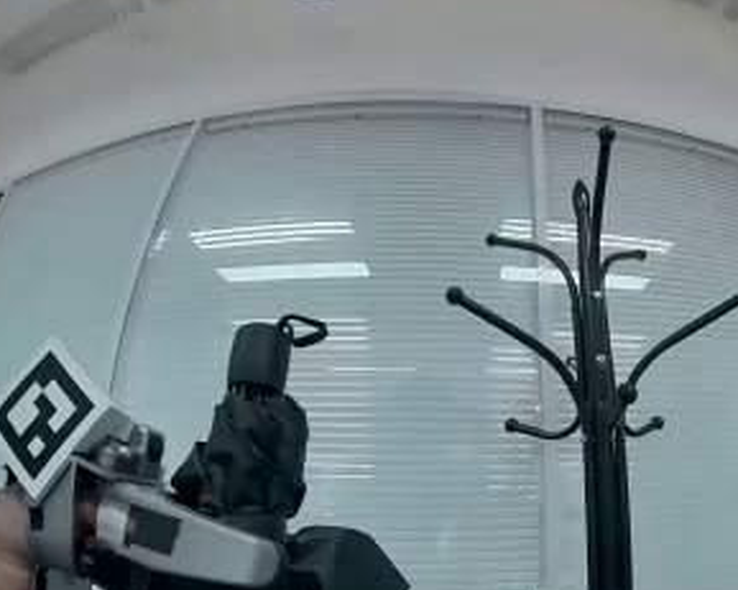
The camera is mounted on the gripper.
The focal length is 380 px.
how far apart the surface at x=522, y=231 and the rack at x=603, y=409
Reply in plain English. Close to 704 millimeters.
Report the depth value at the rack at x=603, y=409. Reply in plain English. Close to 429 millimeters.
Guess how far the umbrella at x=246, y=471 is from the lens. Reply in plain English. Its depth is about 232 millimeters.
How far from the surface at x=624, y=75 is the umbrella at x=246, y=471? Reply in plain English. I get 1758 millimeters.
